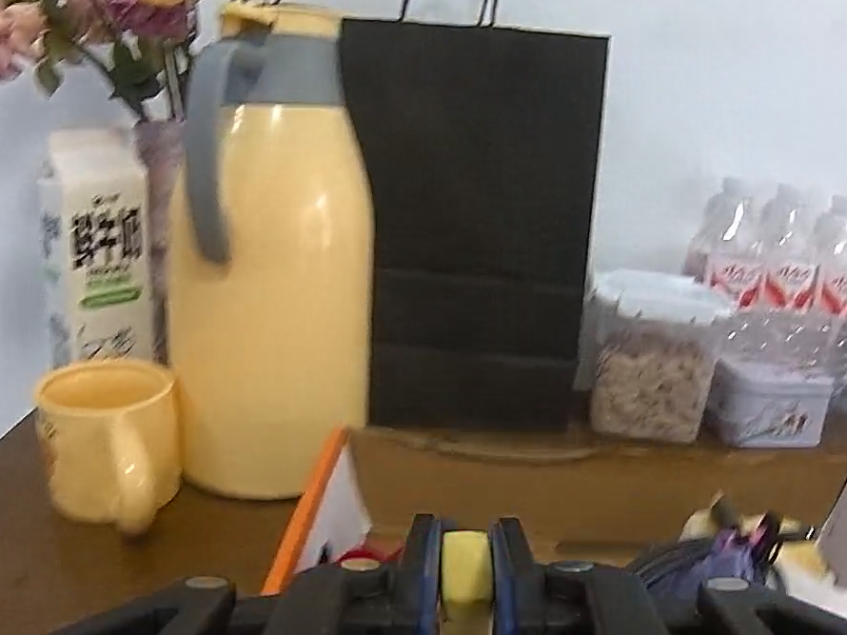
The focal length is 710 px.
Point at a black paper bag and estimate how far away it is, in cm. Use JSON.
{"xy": [475, 124], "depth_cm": 53.1}
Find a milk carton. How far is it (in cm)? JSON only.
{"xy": [94, 239], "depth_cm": 46.9}
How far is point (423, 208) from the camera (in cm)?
55.2
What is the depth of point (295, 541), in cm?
28.6
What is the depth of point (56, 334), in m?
0.50
